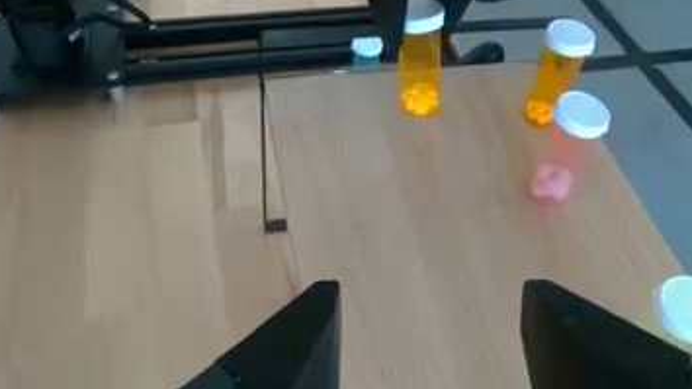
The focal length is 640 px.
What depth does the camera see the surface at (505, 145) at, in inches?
The surface at (505, 145) has a depth from the camera of 14.2 in.
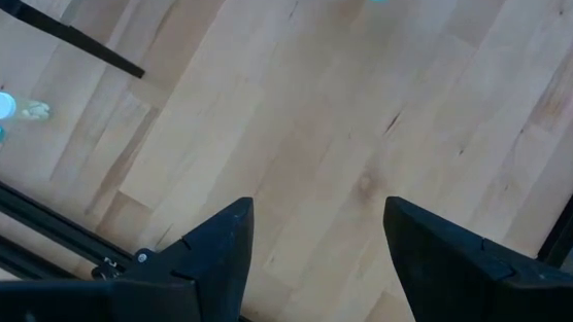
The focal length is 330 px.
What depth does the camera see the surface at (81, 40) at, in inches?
The surface at (81, 40) has a depth from the camera of 10.4 in.
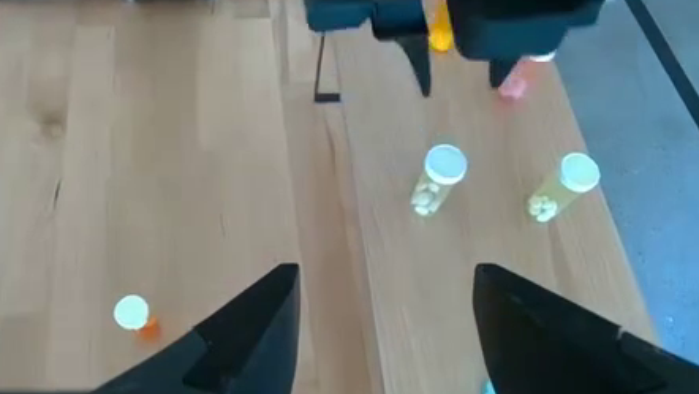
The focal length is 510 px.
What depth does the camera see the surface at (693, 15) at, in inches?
The surface at (693, 15) has a depth from the camera of 79.2 in.
